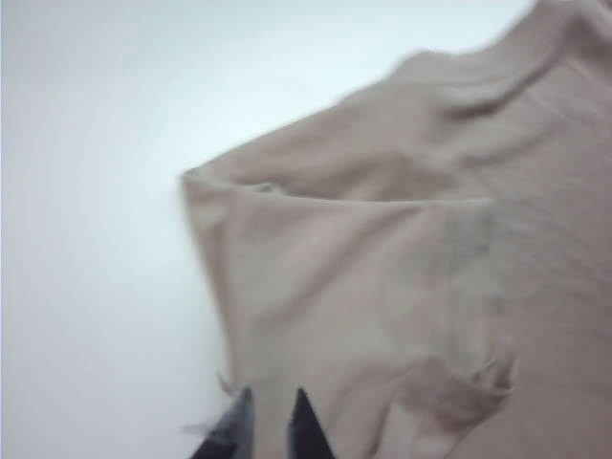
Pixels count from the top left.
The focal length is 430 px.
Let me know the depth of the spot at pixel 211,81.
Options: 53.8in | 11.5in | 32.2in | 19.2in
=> 11.5in
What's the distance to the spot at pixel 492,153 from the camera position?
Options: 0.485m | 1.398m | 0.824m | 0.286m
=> 0.286m
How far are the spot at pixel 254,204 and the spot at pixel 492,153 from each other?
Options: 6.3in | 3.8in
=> 6.3in
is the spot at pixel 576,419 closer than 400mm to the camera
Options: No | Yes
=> Yes
